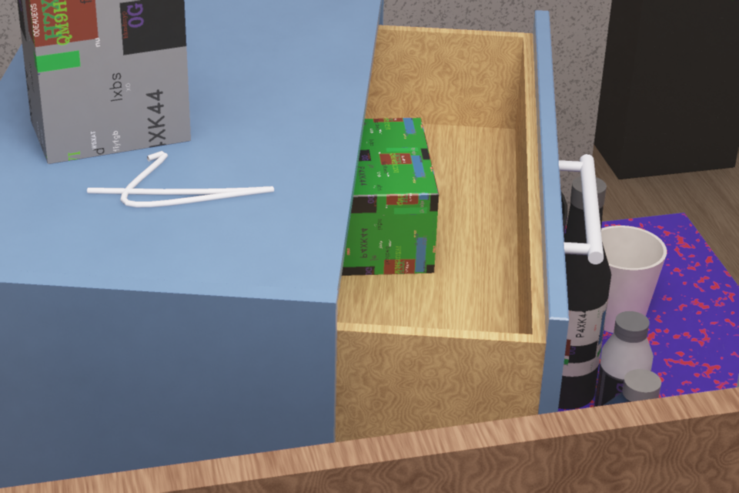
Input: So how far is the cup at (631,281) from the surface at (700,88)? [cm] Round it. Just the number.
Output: 207
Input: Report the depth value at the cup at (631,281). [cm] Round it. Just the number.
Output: 149
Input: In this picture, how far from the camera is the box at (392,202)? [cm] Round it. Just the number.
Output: 111
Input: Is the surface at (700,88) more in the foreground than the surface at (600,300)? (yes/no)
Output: no
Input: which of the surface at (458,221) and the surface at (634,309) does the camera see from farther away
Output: surface at (634,309)
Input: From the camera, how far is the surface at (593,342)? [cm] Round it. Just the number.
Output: 140
